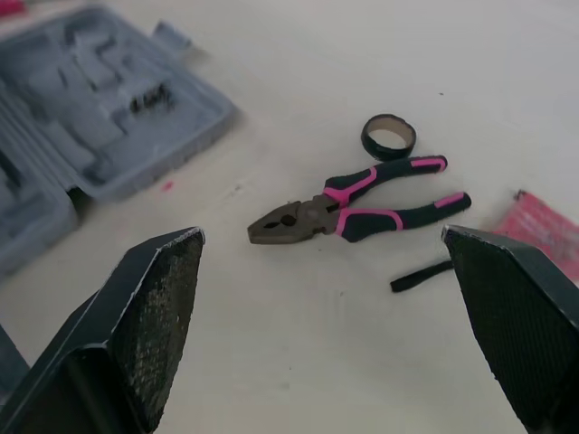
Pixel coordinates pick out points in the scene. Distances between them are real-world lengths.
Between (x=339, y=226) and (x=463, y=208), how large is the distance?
92 millimetres

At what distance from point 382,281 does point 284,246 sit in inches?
2.66

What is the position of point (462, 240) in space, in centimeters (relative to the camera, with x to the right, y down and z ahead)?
(4.5, 0.6, 9.2)

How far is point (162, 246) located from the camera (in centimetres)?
7.5

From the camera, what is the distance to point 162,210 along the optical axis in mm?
247

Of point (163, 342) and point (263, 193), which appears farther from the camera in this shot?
point (263, 193)

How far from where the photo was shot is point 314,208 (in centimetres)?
23.6

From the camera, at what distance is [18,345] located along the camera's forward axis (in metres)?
0.193

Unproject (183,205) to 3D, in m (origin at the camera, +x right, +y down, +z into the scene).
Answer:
(-0.076, -0.008, 0.250)

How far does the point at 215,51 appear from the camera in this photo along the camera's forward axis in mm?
346

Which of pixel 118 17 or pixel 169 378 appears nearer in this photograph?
pixel 169 378

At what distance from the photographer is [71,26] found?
0.325 metres

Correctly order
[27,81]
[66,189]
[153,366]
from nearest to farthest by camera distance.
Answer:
[153,366] < [66,189] < [27,81]

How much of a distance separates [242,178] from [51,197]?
0.131m

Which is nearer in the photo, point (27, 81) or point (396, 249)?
point (396, 249)

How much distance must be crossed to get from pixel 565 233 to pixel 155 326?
10.63 inches

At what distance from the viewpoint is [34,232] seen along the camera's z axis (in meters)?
0.226

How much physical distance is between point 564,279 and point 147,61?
14.07 inches

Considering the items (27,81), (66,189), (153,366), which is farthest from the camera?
(27,81)

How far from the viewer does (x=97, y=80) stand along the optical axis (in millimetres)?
312

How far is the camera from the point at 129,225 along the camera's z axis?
0.784 feet

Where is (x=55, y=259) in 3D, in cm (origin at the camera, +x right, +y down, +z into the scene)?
(-15.0, 2.7, 22.3)

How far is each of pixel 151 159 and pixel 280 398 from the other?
17.7 cm
